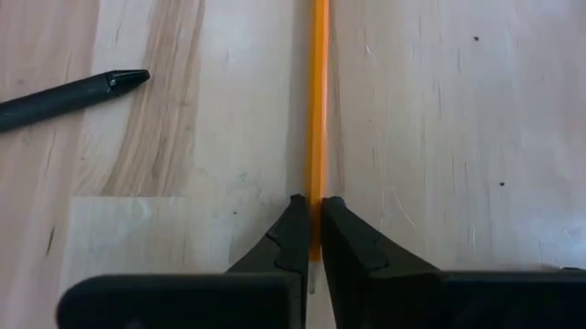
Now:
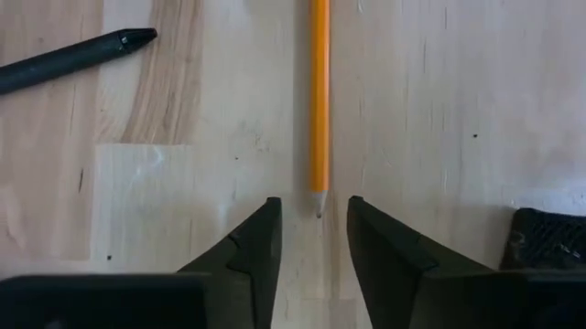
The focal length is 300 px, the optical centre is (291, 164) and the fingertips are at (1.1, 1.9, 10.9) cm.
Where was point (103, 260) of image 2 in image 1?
out of view
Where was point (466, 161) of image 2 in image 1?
[495, 212]
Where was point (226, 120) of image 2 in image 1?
[223, 170]
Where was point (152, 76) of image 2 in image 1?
[142, 120]
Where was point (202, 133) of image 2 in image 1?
[196, 185]
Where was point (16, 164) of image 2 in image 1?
out of view
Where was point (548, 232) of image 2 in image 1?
out of view
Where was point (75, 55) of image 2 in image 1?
[58, 98]
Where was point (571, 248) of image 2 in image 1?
out of view
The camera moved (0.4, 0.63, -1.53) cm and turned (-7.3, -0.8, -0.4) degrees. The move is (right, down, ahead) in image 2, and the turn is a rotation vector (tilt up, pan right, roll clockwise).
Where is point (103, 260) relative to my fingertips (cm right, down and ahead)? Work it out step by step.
Same point in image 1: out of view, so can't triangulate
Depth ≈ 12.5 cm
Right of the camera = (x - centre x) * depth / focal length = (103 - 291) * 12.5 / 300 = -7.8 cm
Down from the camera = (y - centre y) * depth / focal length = (260 - 164) * 12.5 / 300 = 4.0 cm
Offset = (right, down, depth) - fingertips = (-7.8, 4.0, 12.5) - (1.1, 1.9, 10.9) = (-8.9, 2.1, 1.6) cm
Between the fingers? no
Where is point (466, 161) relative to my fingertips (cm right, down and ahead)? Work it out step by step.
Same point in image 1: (495, 212)
Lens distortion: small
Without the rotation = (495, 212) rotated by (7.3, 0.8, 0.4) degrees = (498, 175)
Parallax in x = 498 - 466 = 32 px
Pixels from centre = 498 - 291 = 207 px
Depth = (focal length * move right - pixels from centre * move ahead) / parallax = (300 * 0.4 - 207 * (-1.53)) / 32 = (120 - (-316.71)) / 32 = 436.71 / 32 = 13.6 cm
Right of the camera = (x - centre x) * depth / focal length = (466 - 291) * 13.6 / 300 = 7.9 cm
Down from the camera = (y - centre y) * depth / focal length = (161 - 164) * 13.6 / 300 = -0.1 cm
Offset = (right, down, depth) - fingertips = (7.9, -0.1, 13.6) - (1.1, 1.9, 10.9) = (6.8, -2.0, 2.7) cm
Between the fingers? no
